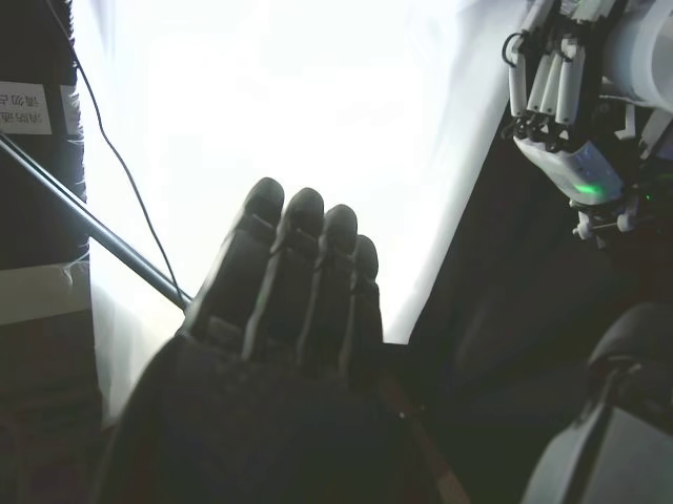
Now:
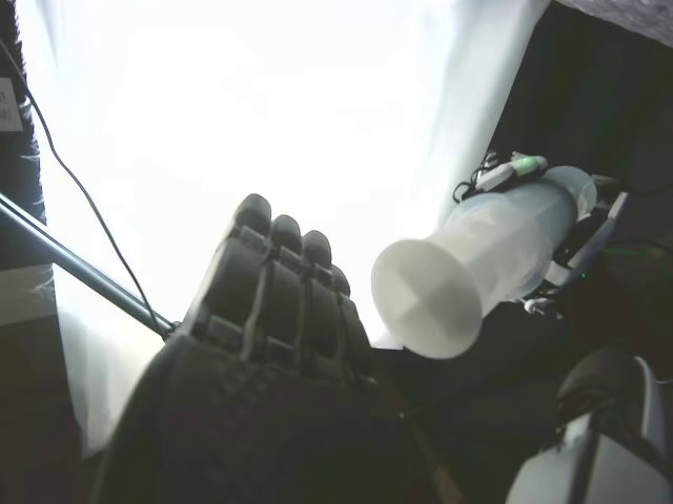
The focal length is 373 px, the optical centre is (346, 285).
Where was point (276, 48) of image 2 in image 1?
[294, 51]
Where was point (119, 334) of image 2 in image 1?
[143, 308]
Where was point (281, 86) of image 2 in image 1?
[298, 85]
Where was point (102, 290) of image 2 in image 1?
[133, 261]
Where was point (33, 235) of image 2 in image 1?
[73, 210]
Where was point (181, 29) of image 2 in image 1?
[212, 33]
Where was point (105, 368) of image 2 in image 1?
[129, 341]
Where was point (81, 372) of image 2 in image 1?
[107, 343]
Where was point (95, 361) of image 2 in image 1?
[120, 334]
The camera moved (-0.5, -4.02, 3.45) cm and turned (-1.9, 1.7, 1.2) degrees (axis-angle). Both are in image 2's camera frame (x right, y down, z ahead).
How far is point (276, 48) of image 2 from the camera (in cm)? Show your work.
Same point in image 1: (294, 51)
Lens distortion: too large to triangulate
Depth ≈ 40.4 cm
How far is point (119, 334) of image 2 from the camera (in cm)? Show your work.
Same point in image 1: (143, 308)
Lens distortion: too large to triangulate
Depth ≈ 45.0 cm
